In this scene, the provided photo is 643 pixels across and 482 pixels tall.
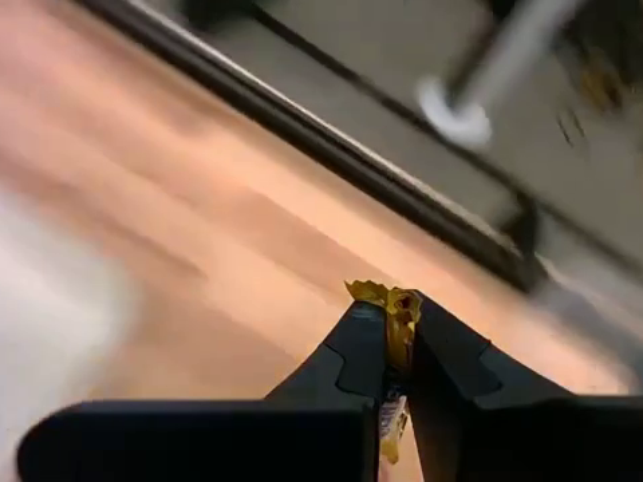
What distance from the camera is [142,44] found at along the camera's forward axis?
0.356m

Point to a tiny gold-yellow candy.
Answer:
(393,326)

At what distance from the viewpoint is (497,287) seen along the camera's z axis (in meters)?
0.334

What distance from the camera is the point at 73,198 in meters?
0.285

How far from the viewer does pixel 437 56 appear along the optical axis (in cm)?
159.0

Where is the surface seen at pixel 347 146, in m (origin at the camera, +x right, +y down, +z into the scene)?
(0.021, -0.074, 0.340)

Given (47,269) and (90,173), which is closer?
(47,269)

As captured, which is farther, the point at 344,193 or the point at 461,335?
the point at 344,193

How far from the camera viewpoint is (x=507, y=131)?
1.588m

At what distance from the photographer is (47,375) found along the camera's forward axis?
23.4cm

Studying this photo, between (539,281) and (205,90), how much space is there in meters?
0.301

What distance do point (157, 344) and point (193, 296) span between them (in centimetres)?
3.4

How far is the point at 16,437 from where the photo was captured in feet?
0.721

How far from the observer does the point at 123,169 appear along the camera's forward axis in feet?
0.995

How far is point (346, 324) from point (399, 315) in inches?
0.53

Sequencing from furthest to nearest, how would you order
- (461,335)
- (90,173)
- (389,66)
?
1. (389,66)
2. (90,173)
3. (461,335)

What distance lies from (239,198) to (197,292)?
0.245ft

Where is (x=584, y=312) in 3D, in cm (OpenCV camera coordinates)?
(20.2, 5.5, 31.7)
